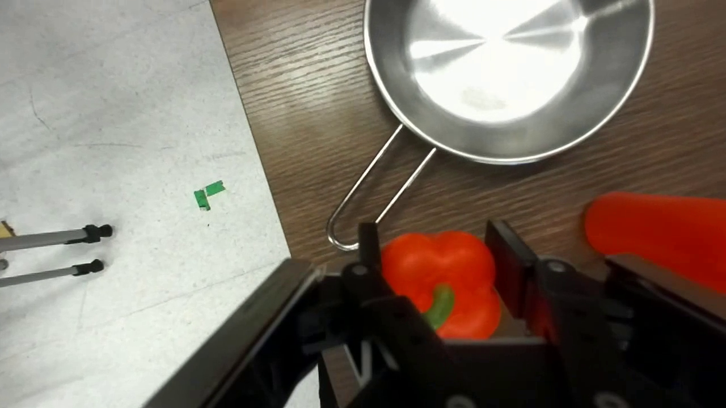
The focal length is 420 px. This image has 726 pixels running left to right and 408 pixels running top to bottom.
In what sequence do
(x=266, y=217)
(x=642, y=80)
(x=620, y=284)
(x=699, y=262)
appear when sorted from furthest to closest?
(x=266, y=217)
(x=642, y=80)
(x=699, y=262)
(x=620, y=284)

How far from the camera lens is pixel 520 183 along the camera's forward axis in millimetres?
232

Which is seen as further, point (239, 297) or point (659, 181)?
point (239, 297)

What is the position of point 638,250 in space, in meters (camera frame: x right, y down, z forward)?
(0.119, 0.020, 0.180)

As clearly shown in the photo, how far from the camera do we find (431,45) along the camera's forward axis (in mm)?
227

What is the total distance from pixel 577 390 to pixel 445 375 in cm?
2.3

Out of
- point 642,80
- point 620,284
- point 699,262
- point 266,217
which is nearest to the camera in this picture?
point 620,284

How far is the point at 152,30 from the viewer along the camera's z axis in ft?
3.021

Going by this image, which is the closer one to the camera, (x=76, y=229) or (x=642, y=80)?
(x=642, y=80)

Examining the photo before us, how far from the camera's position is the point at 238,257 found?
0.945 metres

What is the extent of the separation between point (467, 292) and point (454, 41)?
144mm

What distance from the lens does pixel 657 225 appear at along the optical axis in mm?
170

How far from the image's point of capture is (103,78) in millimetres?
930

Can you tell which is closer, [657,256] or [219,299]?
[657,256]

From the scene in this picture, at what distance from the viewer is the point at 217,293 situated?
3.122 feet

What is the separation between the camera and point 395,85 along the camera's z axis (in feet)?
0.714

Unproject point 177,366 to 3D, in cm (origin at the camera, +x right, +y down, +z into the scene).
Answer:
(-43.2, 37.6, 96.6)

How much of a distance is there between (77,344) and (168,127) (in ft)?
1.812

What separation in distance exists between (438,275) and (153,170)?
940 mm

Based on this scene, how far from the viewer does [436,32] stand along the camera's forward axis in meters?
0.227

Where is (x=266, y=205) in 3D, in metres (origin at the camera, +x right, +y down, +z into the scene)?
(-0.219, 0.001, 0.935)

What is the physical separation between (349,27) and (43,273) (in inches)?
35.25

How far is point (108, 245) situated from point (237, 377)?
3.392 feet
